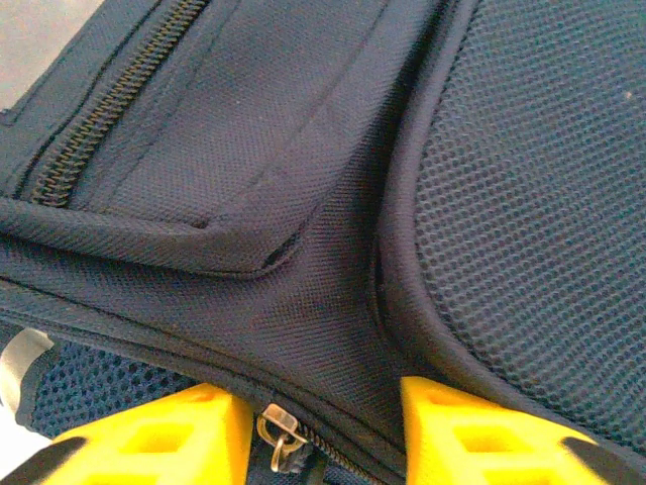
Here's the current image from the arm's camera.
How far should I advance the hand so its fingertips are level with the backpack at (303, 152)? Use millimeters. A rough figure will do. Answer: 16 mm
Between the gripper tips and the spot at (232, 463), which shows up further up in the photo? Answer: the gripper tips
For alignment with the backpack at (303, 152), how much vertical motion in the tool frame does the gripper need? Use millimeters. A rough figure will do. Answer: 53 mm up
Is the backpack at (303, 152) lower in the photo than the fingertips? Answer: no
